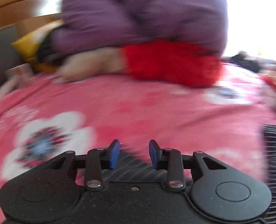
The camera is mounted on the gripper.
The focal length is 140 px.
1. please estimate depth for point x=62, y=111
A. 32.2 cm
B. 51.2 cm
A
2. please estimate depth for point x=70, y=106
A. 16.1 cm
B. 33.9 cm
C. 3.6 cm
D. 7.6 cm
B
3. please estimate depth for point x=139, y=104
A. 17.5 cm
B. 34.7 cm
B
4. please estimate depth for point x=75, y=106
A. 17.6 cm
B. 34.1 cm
B
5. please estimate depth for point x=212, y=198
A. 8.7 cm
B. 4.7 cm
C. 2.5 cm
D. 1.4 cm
B
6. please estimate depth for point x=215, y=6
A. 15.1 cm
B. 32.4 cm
B
